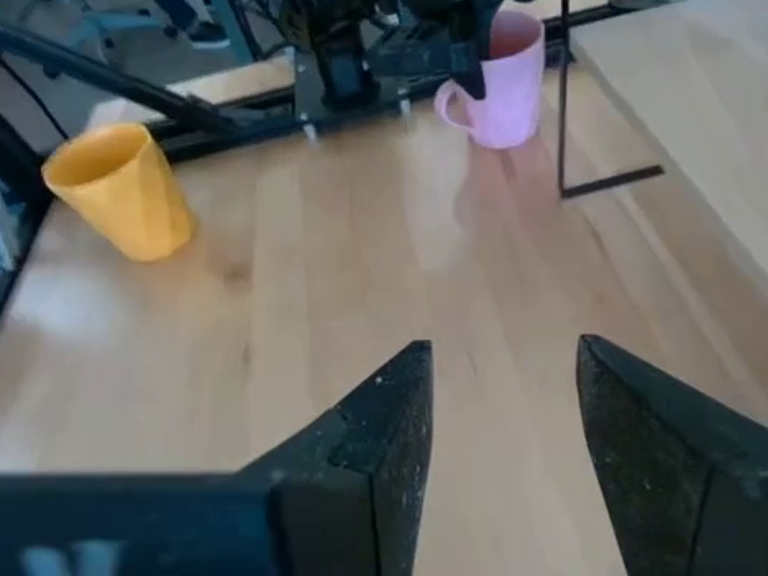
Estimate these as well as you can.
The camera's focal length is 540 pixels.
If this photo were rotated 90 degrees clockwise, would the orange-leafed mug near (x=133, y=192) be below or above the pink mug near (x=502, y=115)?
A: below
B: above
B: above
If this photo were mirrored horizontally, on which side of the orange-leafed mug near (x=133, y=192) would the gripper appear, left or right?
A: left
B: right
A: left
